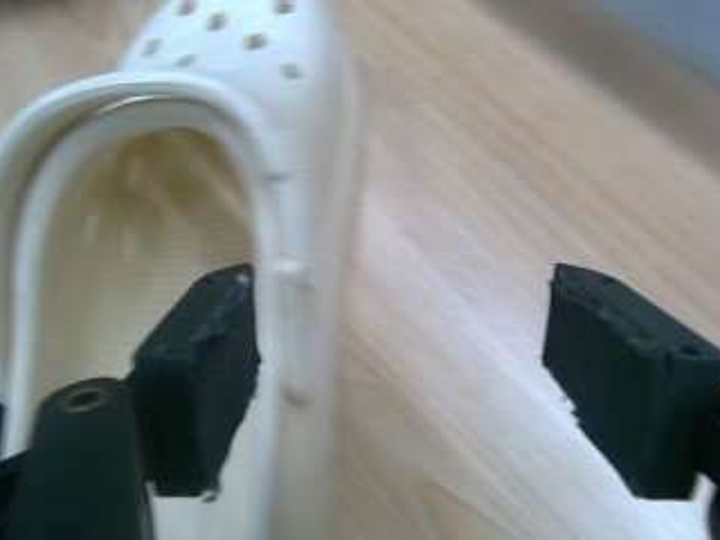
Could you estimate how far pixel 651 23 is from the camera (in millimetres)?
242

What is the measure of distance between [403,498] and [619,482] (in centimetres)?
7.3

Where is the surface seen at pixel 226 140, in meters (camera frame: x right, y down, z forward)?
(-0.031, -0.030, 0.115)

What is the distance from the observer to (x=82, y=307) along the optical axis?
168mm

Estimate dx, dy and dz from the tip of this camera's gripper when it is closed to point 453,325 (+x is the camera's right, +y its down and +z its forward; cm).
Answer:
(2.8, 1.5, 8.1)

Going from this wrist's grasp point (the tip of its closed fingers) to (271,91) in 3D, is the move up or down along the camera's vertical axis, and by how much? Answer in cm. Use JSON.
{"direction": "up", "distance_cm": 6.6}

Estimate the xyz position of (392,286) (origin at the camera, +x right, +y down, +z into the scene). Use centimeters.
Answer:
(1.3, 0.7, 20.2)

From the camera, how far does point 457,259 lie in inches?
8.04

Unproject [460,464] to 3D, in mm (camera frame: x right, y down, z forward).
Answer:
(35, 69, 172)

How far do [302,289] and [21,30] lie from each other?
0.301 metres

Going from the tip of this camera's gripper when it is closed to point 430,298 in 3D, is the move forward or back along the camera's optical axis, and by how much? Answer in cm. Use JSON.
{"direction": "forward", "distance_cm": 8.6}

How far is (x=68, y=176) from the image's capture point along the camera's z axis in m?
0.124

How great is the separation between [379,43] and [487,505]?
0.224 m

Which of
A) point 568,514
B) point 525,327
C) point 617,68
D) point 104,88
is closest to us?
point 104,88

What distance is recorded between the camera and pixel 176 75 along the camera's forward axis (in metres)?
0.105

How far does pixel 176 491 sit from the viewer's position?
7.1 centimetres

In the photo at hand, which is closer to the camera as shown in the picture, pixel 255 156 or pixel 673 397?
pixel 673 397

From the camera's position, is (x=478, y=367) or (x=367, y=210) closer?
(x=478, y=367)

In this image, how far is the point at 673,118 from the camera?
0.728 feet

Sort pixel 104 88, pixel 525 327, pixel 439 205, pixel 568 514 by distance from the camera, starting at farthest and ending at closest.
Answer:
pixel 439 205, pixel 525 327, pixel 568 514, pixel 104 88

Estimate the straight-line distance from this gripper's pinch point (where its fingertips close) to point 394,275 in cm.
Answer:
9.2

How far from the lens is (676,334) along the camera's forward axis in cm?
7.2

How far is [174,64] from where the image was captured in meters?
0.174

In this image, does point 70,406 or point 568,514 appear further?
point 568,514

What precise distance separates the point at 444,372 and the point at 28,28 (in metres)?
0.320

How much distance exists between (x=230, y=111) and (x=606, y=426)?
9.7cm

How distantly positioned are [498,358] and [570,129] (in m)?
0.115
